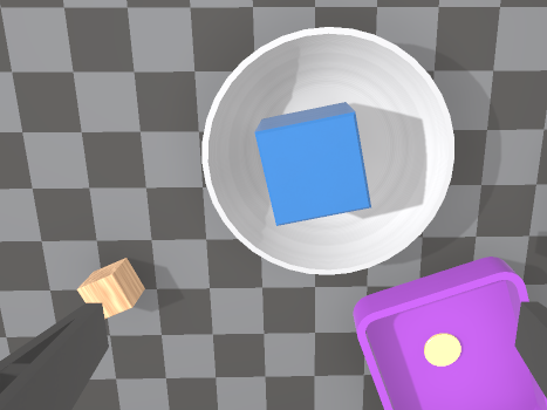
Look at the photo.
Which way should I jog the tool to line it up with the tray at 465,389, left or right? Right.
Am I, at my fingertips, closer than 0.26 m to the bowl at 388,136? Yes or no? Yes.
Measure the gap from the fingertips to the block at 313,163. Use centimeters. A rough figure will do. 11 cm.
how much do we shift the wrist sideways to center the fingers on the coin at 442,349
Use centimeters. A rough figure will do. Right: 8 cm.
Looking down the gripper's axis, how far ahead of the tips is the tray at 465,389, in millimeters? 157 mm.
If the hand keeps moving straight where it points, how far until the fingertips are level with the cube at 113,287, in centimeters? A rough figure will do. 13 cm.
